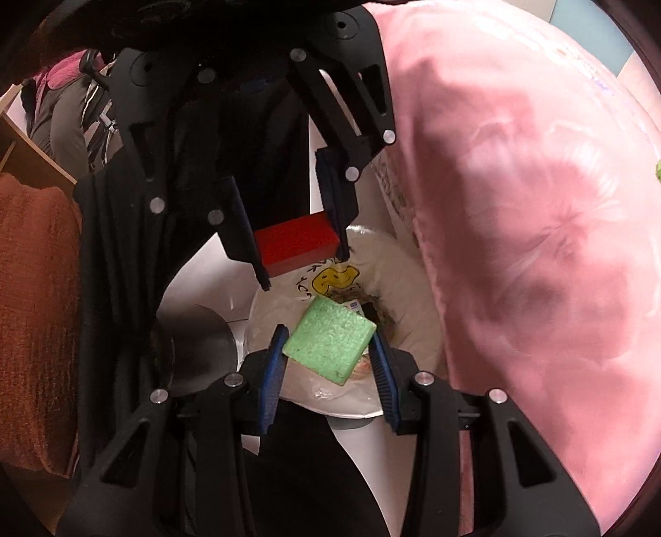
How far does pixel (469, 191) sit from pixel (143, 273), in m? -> It's about 0.298 metres.
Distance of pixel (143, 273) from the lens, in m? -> Close to 0.217 metres.
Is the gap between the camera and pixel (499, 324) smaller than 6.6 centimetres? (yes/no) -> no
